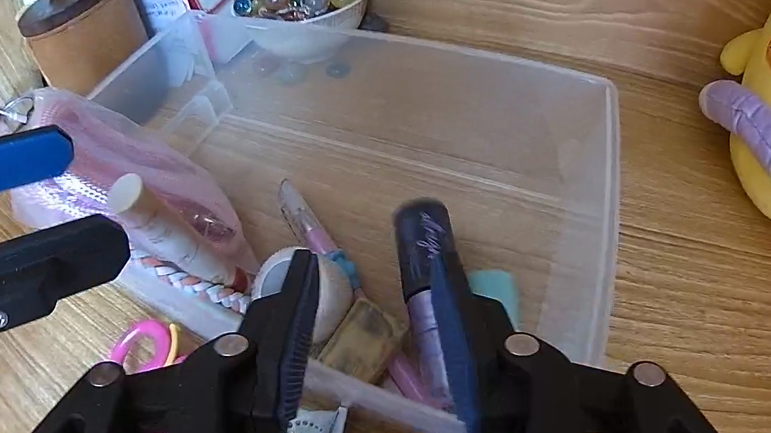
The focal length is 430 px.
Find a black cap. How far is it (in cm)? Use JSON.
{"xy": [423, 232], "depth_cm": 17.7}
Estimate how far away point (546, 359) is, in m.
0.071
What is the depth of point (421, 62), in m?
0.211
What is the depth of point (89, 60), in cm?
24.6
